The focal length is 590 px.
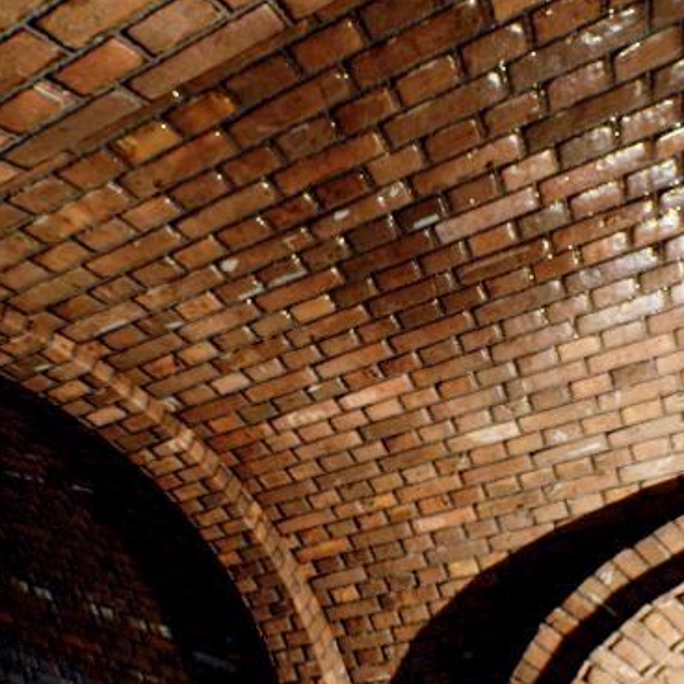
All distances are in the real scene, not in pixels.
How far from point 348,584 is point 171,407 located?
4.03 ft

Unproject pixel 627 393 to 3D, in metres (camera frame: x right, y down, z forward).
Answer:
(1.09, 0.20, 2.17)

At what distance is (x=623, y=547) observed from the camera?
7.41 feet

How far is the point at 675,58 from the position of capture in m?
1.42

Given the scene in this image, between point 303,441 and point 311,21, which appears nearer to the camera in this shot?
point 311,21

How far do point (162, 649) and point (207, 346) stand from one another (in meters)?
2.21

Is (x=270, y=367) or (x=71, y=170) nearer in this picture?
(x=71, y=170)

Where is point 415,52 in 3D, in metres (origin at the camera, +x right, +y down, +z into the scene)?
(0.17, -0.60, 1.37)

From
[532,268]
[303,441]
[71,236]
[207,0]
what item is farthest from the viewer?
[303,441]

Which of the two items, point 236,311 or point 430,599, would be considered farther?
point 430,599

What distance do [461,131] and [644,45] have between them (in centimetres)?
44

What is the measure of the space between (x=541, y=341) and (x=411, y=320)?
48cm

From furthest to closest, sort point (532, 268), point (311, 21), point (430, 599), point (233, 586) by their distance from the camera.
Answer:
point (233, 586)
point (430, 599)
point (532, 268)
point (311, 21)

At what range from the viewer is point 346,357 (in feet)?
7.25

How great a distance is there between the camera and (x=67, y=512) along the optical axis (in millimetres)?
3463

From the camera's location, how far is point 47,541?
3.62 m

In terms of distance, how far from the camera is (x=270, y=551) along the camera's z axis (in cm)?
271

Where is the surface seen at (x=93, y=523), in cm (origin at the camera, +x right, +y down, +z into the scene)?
(-139, 104, 341)

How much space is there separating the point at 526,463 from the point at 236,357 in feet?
4.08

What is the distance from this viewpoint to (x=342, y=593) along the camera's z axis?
2850mm

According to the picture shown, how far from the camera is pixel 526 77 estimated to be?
144 centimetres

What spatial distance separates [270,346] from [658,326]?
1.37m

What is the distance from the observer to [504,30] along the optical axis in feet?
4.40
